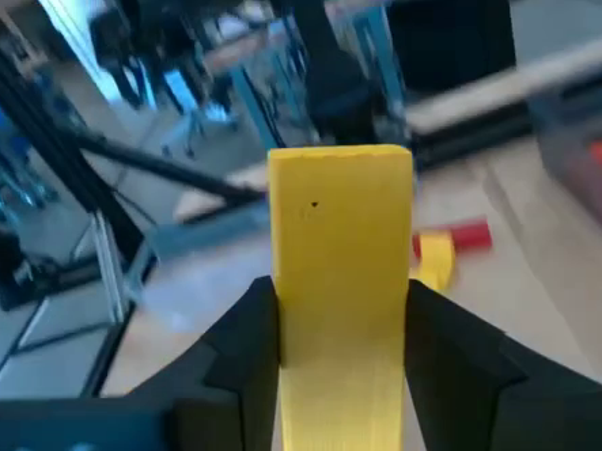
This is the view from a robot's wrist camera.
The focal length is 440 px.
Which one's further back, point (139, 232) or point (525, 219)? point (139, 232)
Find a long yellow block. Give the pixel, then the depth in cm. (336, 257), 9.2 centimetres
